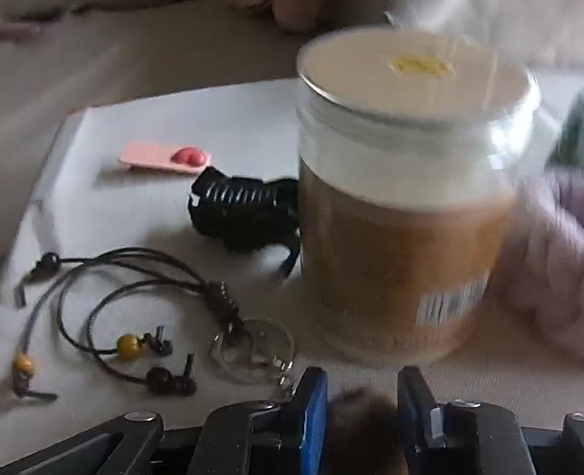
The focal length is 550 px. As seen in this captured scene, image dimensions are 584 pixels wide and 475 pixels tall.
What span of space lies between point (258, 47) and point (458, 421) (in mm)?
586

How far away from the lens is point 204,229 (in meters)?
0.243

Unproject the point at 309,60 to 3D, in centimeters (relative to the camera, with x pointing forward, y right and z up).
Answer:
(16.1, 0.4, 5.4)

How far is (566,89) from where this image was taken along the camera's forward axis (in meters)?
0.381

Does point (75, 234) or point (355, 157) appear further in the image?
point (75, 234)

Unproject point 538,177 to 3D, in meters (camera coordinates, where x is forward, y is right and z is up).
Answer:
(0.197, 0.095, 0.024)

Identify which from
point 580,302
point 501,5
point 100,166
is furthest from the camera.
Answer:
point 501,5

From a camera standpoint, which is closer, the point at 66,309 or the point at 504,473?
the point at 504,473

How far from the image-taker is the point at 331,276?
0.185 meters

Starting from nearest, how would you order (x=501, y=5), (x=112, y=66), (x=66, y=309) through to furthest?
1. (x=66, y=309)
2. (x=501, y=5)
3. (x=112, y=66)

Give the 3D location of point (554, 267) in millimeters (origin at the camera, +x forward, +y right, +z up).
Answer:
(177, 92, -11)

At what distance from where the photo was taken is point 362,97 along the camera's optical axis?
142mm

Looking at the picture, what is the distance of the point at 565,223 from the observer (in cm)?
17.5

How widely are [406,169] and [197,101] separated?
0.246 metres

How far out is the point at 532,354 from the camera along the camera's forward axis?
193mm

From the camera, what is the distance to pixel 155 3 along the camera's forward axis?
2.770 feet

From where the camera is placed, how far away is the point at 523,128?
0.146 metres

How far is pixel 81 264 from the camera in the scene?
23.9 cm

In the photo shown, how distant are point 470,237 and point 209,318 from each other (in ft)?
0.352

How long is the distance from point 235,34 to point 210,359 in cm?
55.1

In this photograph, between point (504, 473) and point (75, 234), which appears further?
point (75, 234)

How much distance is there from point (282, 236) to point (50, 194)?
0.458ft

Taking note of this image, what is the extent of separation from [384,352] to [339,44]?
10.7 centimetres
